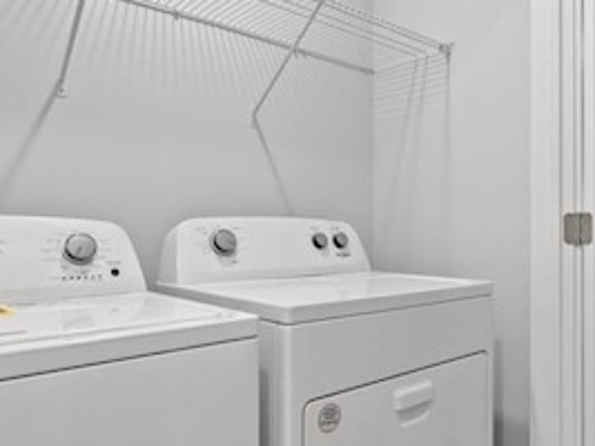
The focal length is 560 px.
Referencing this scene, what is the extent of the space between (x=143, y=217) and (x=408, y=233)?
0.93m

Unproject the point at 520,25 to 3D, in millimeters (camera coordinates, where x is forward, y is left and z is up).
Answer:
(1716, -711, 616)

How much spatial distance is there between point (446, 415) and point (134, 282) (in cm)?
82

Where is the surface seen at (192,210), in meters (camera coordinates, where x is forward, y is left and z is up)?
(1.80, 0.30, 0.03)

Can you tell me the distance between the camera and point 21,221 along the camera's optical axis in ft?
4.44

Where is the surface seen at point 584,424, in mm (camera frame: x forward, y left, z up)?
(1324, -740, -518)

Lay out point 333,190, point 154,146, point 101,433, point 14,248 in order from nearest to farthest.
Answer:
1. point 101,433
2. point 14,248
3. point 154,146
4. point 333,190

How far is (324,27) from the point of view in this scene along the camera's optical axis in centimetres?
208

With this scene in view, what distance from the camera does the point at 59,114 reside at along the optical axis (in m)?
1.59

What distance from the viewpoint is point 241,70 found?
1909mm

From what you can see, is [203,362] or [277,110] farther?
[277,110]

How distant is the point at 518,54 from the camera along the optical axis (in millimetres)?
1715

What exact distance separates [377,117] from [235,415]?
4.96ft

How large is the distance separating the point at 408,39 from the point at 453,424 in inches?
55.2

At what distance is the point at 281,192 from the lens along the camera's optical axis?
1.99m

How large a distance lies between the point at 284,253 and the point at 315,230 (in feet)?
0.50

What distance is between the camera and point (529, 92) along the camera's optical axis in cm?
166

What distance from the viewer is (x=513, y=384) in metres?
1.70

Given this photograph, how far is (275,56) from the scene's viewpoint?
199 centimetres

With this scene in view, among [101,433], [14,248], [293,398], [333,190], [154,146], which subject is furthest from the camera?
[333,190]

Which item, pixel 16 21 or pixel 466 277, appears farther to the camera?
pixel 466 277

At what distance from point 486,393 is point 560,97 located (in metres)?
0.80

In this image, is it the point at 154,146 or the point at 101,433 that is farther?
the point at 154,146
